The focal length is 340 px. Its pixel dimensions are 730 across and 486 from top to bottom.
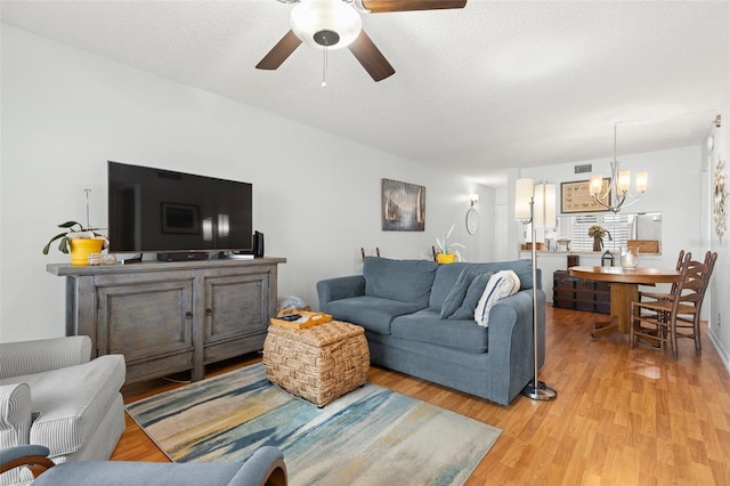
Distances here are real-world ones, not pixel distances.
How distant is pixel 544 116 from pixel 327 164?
264 centimetres

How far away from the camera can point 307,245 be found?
4219mm

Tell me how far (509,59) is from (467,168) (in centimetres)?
406

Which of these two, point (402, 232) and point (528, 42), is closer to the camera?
point (528, 42)

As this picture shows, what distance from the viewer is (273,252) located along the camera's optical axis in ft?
12.6

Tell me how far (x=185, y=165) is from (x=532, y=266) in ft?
10.6

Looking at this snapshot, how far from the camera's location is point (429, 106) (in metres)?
3.59

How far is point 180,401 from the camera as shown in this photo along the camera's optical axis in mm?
2375

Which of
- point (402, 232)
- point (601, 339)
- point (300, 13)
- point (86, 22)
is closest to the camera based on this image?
point (300, 13)

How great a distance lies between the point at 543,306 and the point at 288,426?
211 cm

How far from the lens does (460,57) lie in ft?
8.55

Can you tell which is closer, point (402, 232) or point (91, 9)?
point (91, 9)

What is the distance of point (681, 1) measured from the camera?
78.9 inches

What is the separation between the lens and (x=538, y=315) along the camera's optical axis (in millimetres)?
2730

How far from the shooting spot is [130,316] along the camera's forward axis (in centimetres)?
237

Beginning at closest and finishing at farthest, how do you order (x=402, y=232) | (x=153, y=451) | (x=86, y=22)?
(x=153, y=451) → (x=86, y=22) → (x=402, y=232)

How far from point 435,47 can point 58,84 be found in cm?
279

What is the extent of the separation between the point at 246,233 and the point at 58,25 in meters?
1.95

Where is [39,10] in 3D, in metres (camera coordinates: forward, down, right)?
(2.17, -1.48, -2.08)

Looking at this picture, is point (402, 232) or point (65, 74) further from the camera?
point (402, 232)

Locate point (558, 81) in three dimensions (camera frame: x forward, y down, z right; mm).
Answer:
(2988, -1418, 1699)

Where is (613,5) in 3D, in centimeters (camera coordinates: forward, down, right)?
(204, -142, 148)

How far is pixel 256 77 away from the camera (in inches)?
118
